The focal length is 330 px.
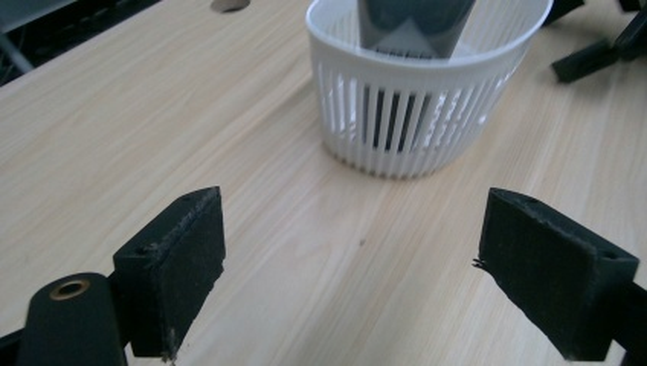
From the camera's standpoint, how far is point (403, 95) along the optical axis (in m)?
0.17

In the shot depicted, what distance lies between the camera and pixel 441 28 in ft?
0.54

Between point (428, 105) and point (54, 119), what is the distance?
1.050 feet

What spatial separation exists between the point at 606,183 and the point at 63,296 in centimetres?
30.2

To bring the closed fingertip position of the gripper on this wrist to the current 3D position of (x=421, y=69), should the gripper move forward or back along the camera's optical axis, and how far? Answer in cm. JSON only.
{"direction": "forward", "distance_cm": 4.3}

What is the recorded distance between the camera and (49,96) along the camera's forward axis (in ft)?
1.03

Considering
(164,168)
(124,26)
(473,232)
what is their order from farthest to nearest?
(124,26)
(164,168)
(473,232)

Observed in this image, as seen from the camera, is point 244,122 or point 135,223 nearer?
point 135,223

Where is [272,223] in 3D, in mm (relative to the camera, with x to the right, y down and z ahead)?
(-35, 27, 224)

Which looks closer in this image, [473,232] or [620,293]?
[620,293]

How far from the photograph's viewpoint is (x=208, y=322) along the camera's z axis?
0.618ft

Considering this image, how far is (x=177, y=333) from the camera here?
7.1cm

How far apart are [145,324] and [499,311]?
186 millimetres

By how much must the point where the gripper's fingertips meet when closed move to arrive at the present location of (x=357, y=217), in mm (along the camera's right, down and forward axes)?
(13, 16, 111)

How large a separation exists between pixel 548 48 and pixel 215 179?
0.34 metres

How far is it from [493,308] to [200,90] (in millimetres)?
291

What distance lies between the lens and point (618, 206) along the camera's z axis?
8.70 inches

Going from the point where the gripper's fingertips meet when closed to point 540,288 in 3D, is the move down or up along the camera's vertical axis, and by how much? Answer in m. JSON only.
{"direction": "down", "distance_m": 0.017}

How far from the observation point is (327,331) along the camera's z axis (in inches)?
7.21

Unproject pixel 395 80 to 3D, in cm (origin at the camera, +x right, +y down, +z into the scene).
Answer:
(3.6, -5.1, 16.5)

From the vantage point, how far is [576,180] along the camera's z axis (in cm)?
23.5

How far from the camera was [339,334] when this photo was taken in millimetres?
182

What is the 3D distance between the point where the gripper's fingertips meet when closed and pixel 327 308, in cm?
10.1

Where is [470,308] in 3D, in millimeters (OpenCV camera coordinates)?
(84, 71, 187)

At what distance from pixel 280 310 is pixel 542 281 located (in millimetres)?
147

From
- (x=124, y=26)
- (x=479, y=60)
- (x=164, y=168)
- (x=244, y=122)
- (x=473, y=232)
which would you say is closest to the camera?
(x=479, y=60)
